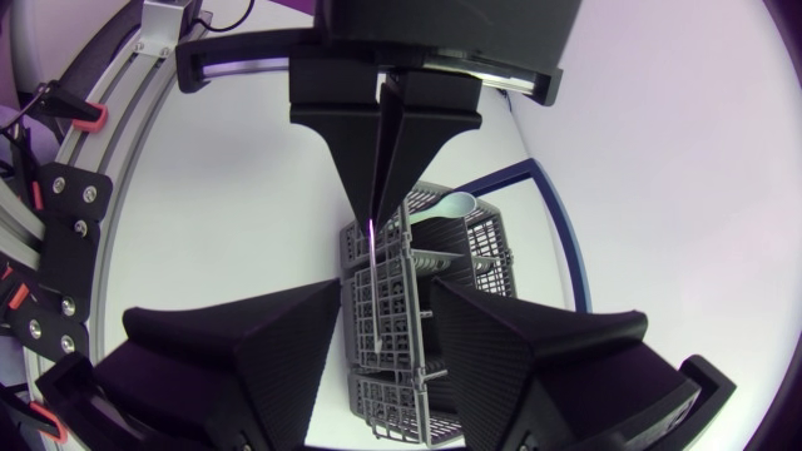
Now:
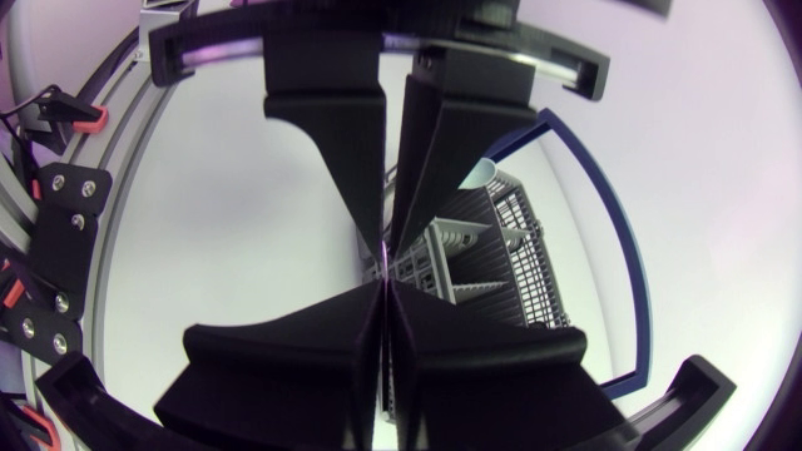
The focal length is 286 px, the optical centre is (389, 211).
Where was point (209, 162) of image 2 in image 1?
[206, 163]
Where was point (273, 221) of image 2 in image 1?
[264, 226]
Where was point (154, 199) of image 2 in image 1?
[152, 199]
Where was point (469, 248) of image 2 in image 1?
[441, 271]
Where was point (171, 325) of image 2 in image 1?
hidden
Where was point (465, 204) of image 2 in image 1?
[442, 231]
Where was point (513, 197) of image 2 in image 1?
[489, 223]
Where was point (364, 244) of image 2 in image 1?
[346, 255]
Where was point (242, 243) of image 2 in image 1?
[234, 247]
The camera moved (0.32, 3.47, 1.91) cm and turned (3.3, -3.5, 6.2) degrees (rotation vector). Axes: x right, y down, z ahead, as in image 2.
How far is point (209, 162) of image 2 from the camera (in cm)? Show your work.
In image 1: (206, 163)
Lens distortion: too large to triangulate
Depth by eye ≈ 24.2 cm
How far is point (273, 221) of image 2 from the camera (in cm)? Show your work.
In image 1: (264, 226)
Lens distortion: too large to triangulate
Depth by eye ≈ 25.3 cm
